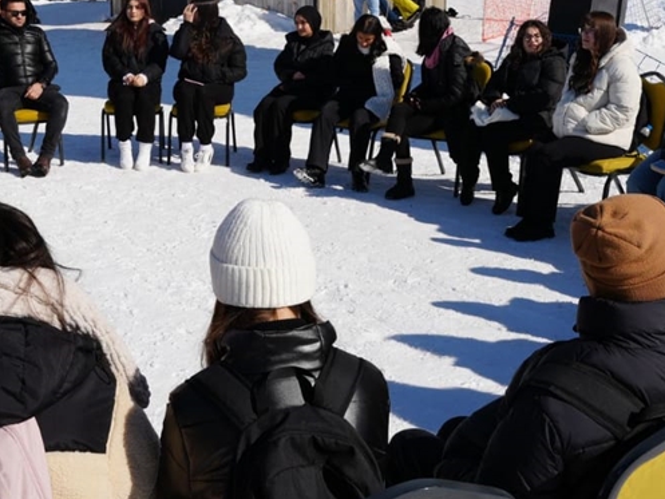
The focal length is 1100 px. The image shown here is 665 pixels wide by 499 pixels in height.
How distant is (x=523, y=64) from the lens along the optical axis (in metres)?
7.45

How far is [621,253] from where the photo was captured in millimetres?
2515

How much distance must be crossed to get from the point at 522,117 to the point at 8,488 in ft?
19.0

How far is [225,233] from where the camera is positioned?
2487mm

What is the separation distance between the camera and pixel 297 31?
8634 mm

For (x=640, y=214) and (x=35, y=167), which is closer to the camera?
(x=640, y=214)

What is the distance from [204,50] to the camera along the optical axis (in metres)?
8.42

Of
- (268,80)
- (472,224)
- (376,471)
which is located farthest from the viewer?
(268,80)

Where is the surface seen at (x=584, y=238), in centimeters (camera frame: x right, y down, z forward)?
(58, -3, 259)

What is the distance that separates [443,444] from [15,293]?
133cm

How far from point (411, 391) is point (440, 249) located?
215cm

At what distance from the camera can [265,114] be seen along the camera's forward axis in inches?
333

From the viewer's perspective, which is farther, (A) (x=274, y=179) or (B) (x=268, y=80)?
(B) (x=268, y=80)

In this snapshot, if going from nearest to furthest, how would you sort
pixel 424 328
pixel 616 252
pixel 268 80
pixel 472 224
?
pixel 616 252 < pixel 424 328 < pixel 472 224 < pixel 268 80

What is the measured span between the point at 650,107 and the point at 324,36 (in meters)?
2.60

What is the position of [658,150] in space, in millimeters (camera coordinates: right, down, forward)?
(1941, -599, 6670)

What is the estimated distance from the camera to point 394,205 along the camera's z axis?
7.82 metres

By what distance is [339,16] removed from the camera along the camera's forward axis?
53.5ft

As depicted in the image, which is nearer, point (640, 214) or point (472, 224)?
point (640, 214)

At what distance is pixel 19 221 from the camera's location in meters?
2.53

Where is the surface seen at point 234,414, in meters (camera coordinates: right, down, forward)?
(-0.20, 0.33, 2.29)

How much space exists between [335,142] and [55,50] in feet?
25.0

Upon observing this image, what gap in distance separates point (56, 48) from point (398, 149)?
8.71 meters
